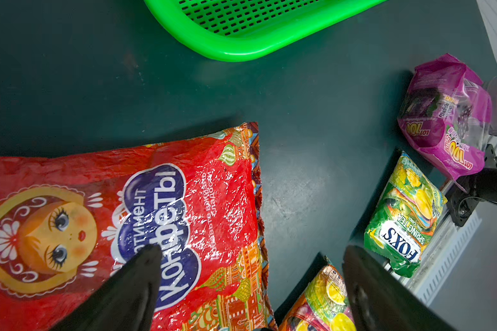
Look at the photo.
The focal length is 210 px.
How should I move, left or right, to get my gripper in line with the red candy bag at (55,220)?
Left.
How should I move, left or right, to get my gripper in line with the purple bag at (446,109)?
Right.
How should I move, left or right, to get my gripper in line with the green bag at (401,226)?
Right.
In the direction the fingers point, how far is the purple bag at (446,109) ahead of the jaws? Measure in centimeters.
About 23.5 centimeters.
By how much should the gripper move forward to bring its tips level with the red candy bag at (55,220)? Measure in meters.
About 0.048 meters.
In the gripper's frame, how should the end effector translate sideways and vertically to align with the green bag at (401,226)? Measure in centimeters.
Right: 22.5 centimeters, down: 17.0 centimeters.
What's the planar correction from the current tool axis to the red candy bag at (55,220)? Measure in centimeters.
Left: 14.1 centimeters, down: 3.0 centimeters.
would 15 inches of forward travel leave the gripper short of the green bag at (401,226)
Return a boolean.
False
